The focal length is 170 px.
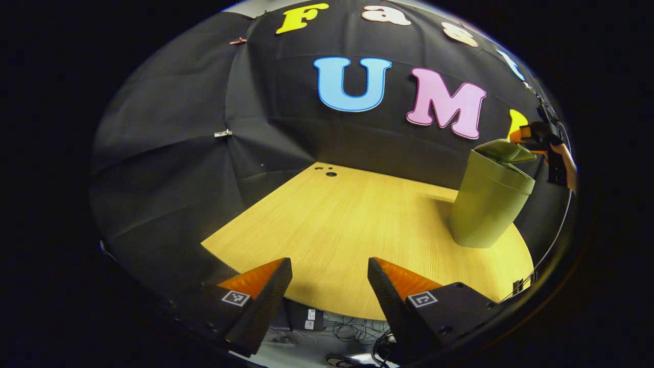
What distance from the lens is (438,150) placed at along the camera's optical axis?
60.2 cm

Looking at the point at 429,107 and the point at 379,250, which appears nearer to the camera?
the point at 379,250

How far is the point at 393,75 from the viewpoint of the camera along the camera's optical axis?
0.483 meters

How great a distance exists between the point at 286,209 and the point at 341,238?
0.212m

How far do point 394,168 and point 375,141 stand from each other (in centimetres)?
17.8

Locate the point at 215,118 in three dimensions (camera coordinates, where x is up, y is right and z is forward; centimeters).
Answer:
(38.2, -54.6, 58.1)

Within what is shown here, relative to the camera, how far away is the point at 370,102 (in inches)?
23.01

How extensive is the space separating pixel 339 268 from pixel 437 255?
27.6cm

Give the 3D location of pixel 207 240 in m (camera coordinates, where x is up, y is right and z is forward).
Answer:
(-0.166, -0.341, 0.347)

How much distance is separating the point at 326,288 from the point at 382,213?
0.338 metres

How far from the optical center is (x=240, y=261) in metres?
0.309

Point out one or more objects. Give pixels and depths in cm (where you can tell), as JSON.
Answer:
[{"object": "desk", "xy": [347, 220], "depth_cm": 48.8}, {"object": "bin", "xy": [488, 204]}]

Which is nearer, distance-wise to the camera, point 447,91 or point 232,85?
point 447,91

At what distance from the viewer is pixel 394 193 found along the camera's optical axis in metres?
0.648

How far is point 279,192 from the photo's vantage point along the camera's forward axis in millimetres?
613

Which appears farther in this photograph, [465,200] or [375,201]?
[375,201]

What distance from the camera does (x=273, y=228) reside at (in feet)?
1.415

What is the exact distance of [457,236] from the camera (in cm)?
37.6
